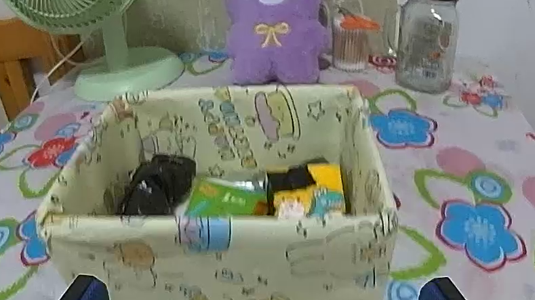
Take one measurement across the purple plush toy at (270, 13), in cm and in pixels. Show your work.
Real size: about 12.9 cm
Edges: (227, 14), (321, 12)
Size in the image = sqrt((321 - 227)^2 + (14 - 12)^2) = 94 px
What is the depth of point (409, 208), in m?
0.34
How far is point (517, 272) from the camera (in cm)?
27.2
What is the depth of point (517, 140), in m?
0.42
